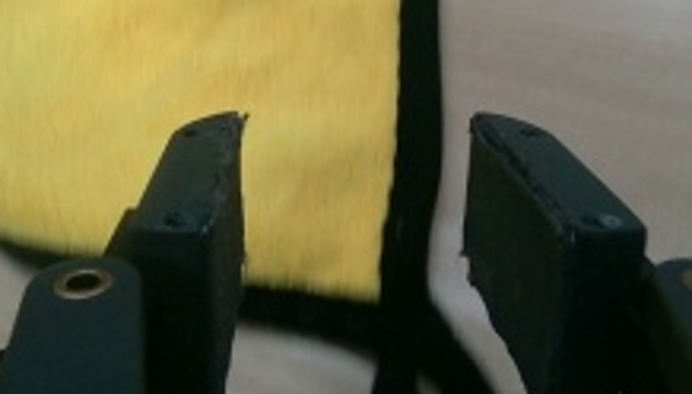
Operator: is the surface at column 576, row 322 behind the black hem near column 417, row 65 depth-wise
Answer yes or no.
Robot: No
